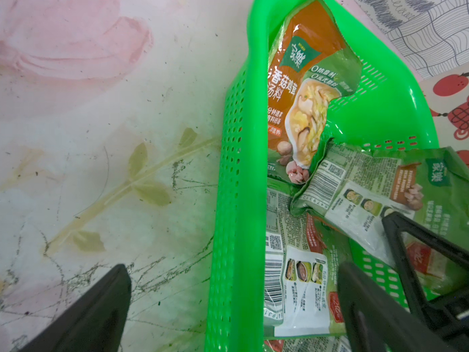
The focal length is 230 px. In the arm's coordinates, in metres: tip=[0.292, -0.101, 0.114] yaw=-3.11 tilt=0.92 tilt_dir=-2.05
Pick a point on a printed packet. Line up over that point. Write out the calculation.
Printed packet: at (306, 248)
Going straight down, the gripper lands at: (166, 252)
Gap right in the image ≈ 0.130 m
Gap up in the image ≈ -0.003 m
Image right, in the arm's axes = (cos(yaw), sin(yaw)) = (cos(-3.11), sin(-3.11)) = (-1.000, -0.032)
Image up, in the arm's axes = (-sin(yaw), cos(yaw)) = (0.032, -1.000)
Move = gap right × image right + gap up × image up = 0.130 × (-1.000, -0.032) + (-0.003) × (0.032, -1.000) = (-0.130, -0.001) m
New position = tip + move = (0.292, -0.101) + (-0.130, -0.001) = (0.162, -0.102) m
Distance to move = √((-0.130)² + (-0.001)²) = 0.130 m
Lined up before moving (within 0.02 m)? 0.130 ≥ 0.02, so no
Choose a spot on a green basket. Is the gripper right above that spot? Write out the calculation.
Green basket: at (387, 114)
Going straight down, the gripper lands at: (166, 252)
Gap right in the image ≈ 0.233 m
Gap up in the image ≈ 0.136 m
Image right, in the arm's axes = (cos(yaw), sin(yaw)) = (cos(-3.11), sin(-3.11)) = (-1.000, -0.032)
Image up, in the arm's axes = (-sin(yaw), cos(yaw)) = (0.032, -1.000)
Move = gap right × image right + gap up × image up = 0.233 × (-1.000, -0.032) + 0.136 × (0.032, -1.000) = (-0.229, -0.143) m
New position = tip + move = (0.292, -0.101) + (-0.229, -0.143) = (0.063, -0.244) m
Distance to move = √((-0.229)² + (-0.143)²) = 0.270 m
Lined up (within 0.02 m)? 0.270 ≥ 0.02, so no
